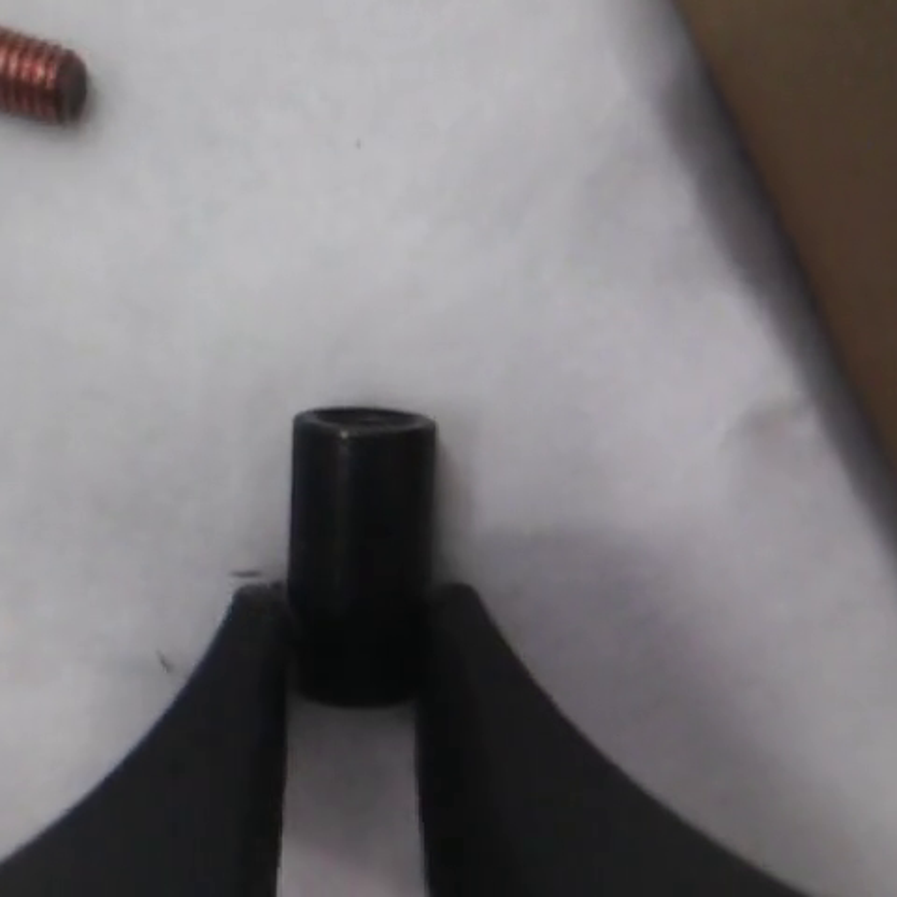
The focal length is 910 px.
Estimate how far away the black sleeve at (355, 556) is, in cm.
11.4
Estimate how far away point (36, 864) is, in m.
0.061
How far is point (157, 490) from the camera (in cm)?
12.5
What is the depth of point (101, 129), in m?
0.119
